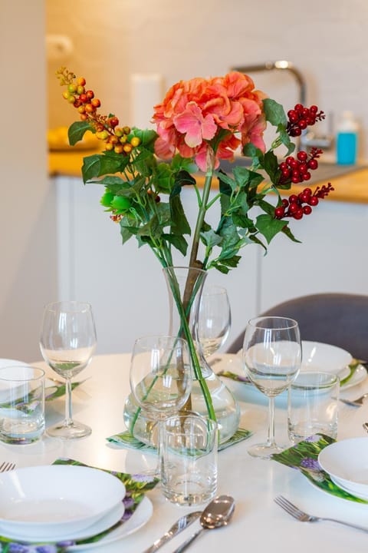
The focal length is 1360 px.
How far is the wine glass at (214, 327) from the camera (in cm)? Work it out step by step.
Endpoints: (210, 286), (210, 356)
Actual size: about 10.5 cm
Size in pixels = 356 - 286 = 70 px
Depth = focal length * actual size / size in pixels = 1360 * 10.5 / 70 = 204.0 cm
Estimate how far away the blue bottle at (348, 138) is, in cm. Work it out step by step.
Endpoints: (347, 111), (347, 166)
Actual size: about 16.1 cm
Size in pixels = 166 - 111 = 55 px
Depth = focal length * actual size / size in pixels = 1360 * 16.1 / 55 = 398.1 cm
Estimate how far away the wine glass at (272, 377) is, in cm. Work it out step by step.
Endpoints: (269, 316), (269, 458)
Actual size: about 19.6 cm
Size in pixels = 458 - 316 = 142 px
Depth = focal length * actual size / size in pixels = 1360 * 19.6 / 142 = 187.7 cm
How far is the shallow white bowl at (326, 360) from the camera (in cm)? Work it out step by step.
Endpoints: (302, 355), (351, 360)
Actual size: about 8.4 cm
Size in pixels = sqrt((351 - 302)^2 + (360 - 355)^2) = 49 px
Depth = focal length * actual size / size in pixels = 1360 * 8.4 / 49 = 233.1 cm
